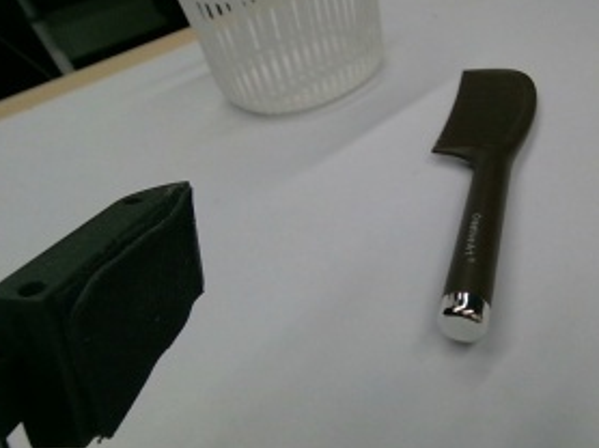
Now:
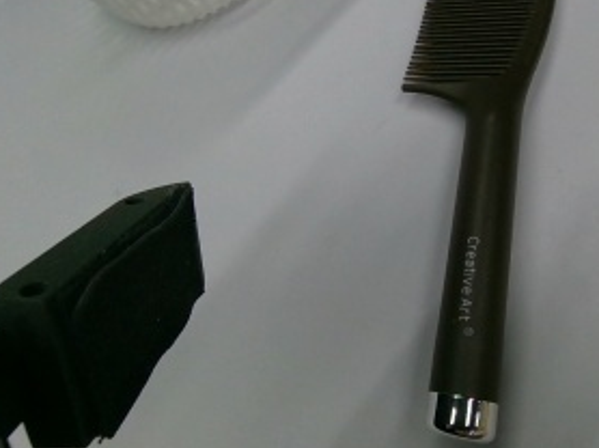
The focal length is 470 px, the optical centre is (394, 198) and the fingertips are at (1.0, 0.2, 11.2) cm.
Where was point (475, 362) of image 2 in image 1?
[476, 275]
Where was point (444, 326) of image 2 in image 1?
[455, 259]
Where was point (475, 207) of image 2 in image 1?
[478, 200]
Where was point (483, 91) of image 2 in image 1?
[485, 151]
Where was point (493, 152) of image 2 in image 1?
[491, 179]
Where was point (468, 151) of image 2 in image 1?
[473, 187]
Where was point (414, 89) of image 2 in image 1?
[439, 151]
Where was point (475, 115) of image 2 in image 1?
[479, 166]
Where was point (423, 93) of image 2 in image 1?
[445, 155]
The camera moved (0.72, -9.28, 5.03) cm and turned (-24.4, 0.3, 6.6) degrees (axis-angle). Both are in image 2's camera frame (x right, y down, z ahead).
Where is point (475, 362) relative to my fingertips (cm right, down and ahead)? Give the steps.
In image 1: (476, 275)
Lens distortion: small
Corrected for the turn = (476, 275) rotated by (24.4, -0.3, -6.6) degrees = (472, 61)
Disparity in y = 61 - 362 = -301 px
Pixels from centre = 61 - 198 = -137 px
Depth = (focal length · move down - pixels from centre · move ahead) / disparity = (470 · (-9.28) - (-137) · 5.03) / (-301) = (-4361.6 - (-689.11)) / (-301) = -3672.49 / (-301) = 12.2 cm
Right of the camera = (x - centre x) · depth / focal length = (475 - 394) · 12.2 / 470 = 2.1 cm
Down from the camera = (y - centre y) · depth / focal length = (362 - 198) · 12.2 / 470 = 4.3 cm
From the fingertips = (right, down, depth) - fingertips = (2.1, 4.3, 12.2) - (1.0, 0.2, 11.2) = (1.1, 4.1, 1.0) cm
Is that point where the fingertips would close? no
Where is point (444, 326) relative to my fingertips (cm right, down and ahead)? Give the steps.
In image 1: (455, 259)
Lens distortion: small
Corrected for the turn = (455, 259) rotated by (24.4, -0.3, -6.6) degrees = (450, 47)
Disparity in y = 47 - 326 = -279 px
Pixels from centre = 47 - 198 = -151 px
Depth = (focal length · move down - pixels from centre · move ahead) / disparity = (470 · (-9.28) - (-151) · 5.03) / (-279) = (-4361.6 - (-759.53)) / (-279) = -3602.07 / (-279) = 12.9 cm
Right of the camera = (x - centre x) · depth / focal length = (444 - 394) · 12.9 / 470 = 1.4 cm
Down from the camera = (y - centre y) · depth / focal length = (326 - 198) · 12.9 / 470 = 3.5 cm
From the fingertips = (right, down, depth) - fingertips = (1.4, 3.5, 12.9) - (1.0, 0.2, 11.2) = (0.4, 3.3, 1.7) cm
Is that point where the fingertips would close? no
